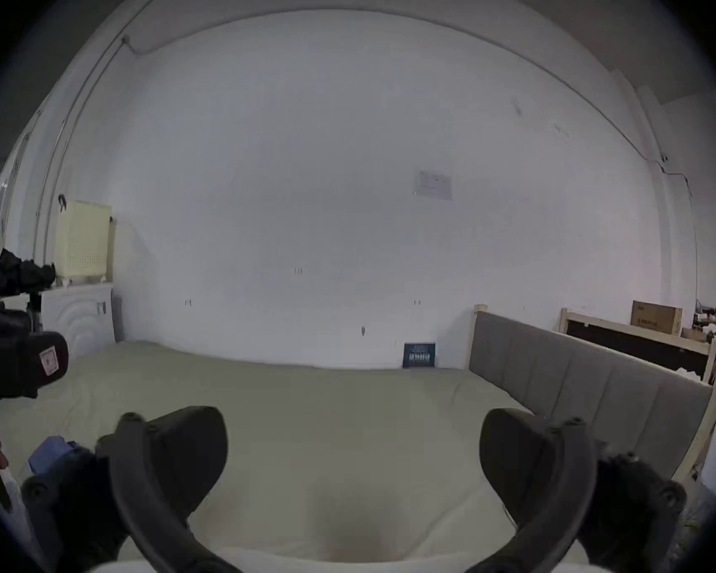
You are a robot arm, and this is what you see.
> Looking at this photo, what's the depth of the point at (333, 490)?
14.9 in
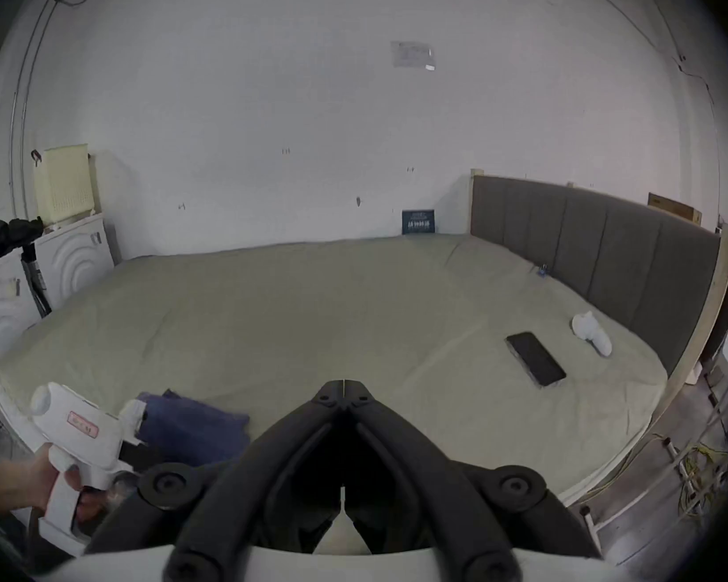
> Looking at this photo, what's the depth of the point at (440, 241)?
42.3 in
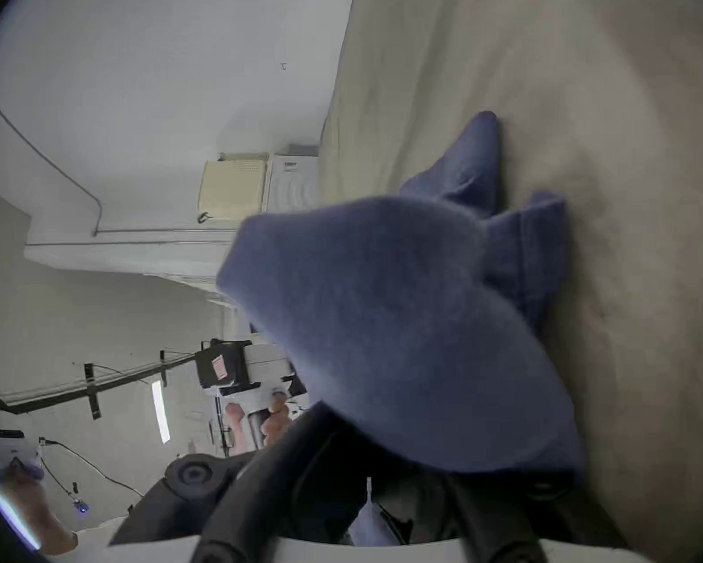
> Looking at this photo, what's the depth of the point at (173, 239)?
81.7 in
